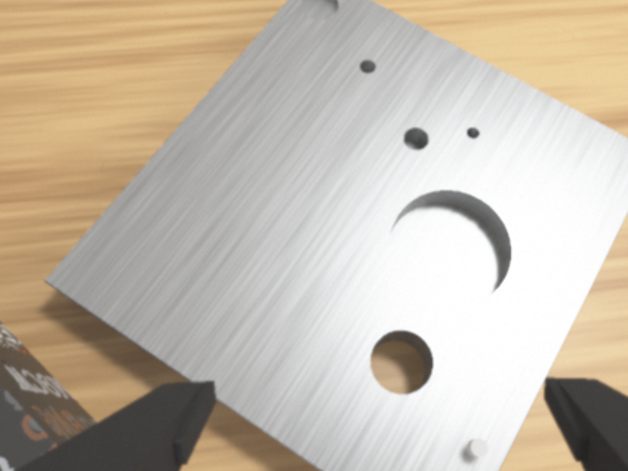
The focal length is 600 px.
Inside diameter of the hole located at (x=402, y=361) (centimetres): 2
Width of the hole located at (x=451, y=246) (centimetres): 5
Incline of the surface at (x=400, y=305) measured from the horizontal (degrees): 0
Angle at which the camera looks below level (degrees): 70
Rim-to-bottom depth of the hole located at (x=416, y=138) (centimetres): 1
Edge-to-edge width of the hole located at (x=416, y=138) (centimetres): 1
